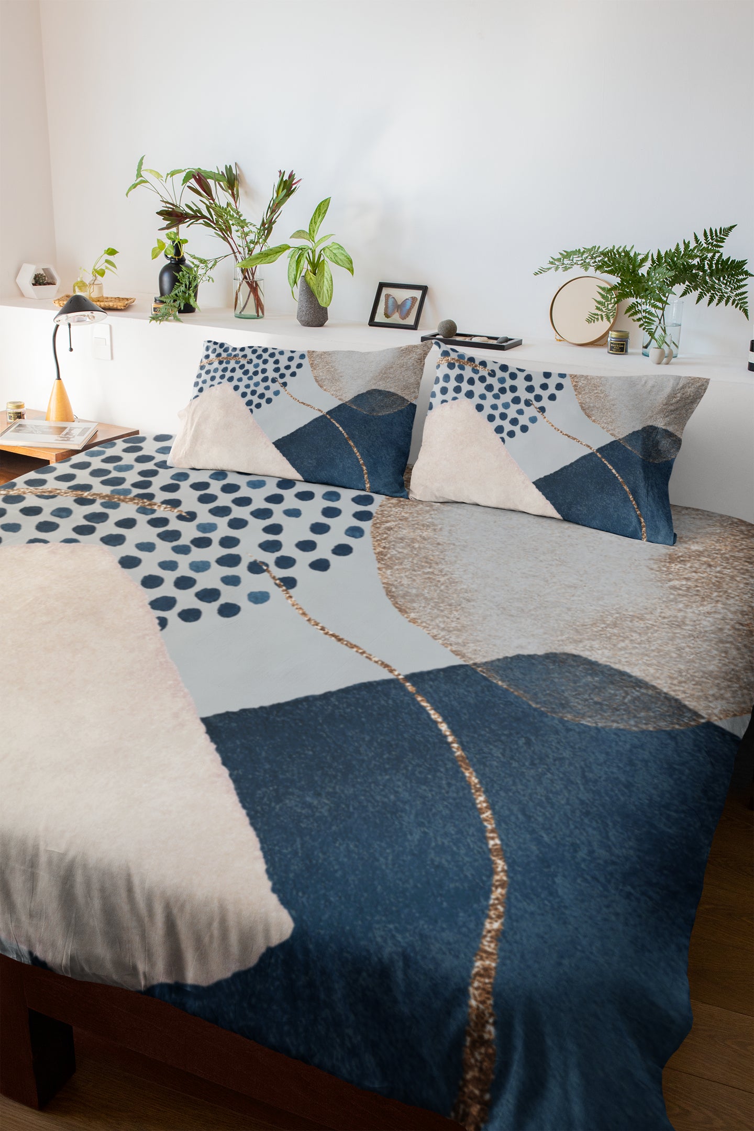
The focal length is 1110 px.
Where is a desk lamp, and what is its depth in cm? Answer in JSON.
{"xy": [69, 318], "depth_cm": 330.3}
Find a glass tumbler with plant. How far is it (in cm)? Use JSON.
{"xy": [219, 218], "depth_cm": 350.9}
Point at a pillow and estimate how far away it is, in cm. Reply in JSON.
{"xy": [555, 443], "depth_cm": 274.4}
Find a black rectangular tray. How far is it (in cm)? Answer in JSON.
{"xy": [468, 342], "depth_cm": 316.2}
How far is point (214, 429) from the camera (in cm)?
293.7
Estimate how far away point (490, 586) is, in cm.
238.4
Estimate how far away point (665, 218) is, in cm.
312.0
